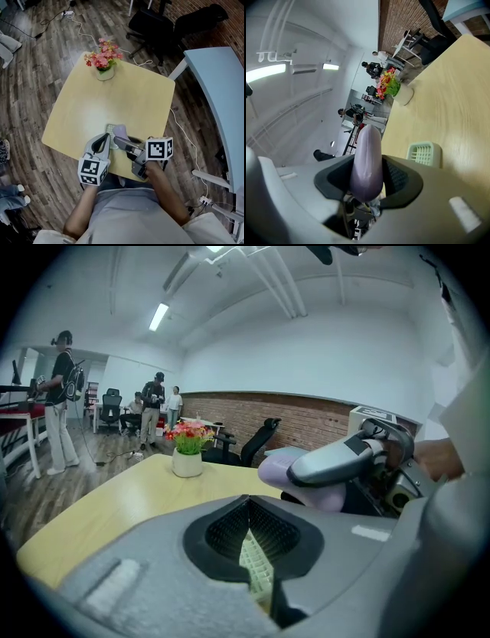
1. How far apart are the spot at (234, 409) and the spot at (153, 403) in real space, point to point? Give it in m.
1.66 meters.
2. is the camera less than 0.5 meters away from the spot at (321, 389)
Reply YES or NO.
NO.
3. The spot at (172, 377) is less than 2 meters from camera, true? Reply YES or NO.
NO.
4. Verify: the spot at (184, 408) has smaller depth from the camera than the spot at (153, 403). Reply YES or NO.
NO.
5. the camera and the spot at (293, 421) more than 1 meter apart? Reply YES or NO.
YES.
